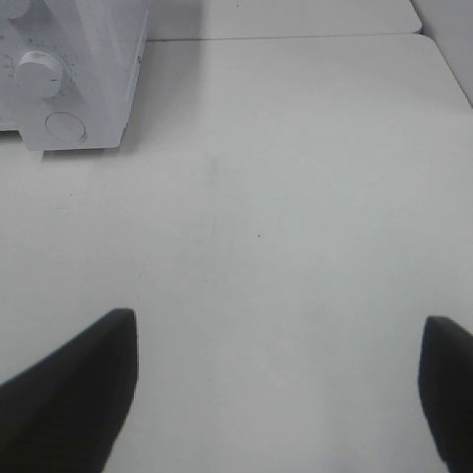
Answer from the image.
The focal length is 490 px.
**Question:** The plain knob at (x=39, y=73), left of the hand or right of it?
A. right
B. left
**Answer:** B

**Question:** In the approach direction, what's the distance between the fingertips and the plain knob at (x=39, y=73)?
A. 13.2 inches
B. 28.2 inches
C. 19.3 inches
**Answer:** A

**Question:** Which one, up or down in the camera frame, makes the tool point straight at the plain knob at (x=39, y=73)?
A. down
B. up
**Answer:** B

